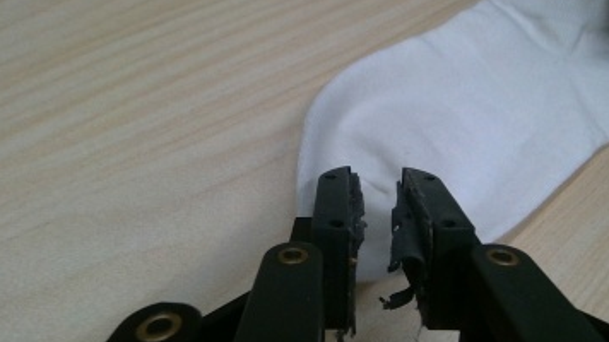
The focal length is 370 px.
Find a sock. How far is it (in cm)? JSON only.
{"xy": [479, 105], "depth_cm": 14.8}
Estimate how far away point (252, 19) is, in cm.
14.8
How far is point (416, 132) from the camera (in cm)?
12.8
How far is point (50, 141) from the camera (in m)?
0.112
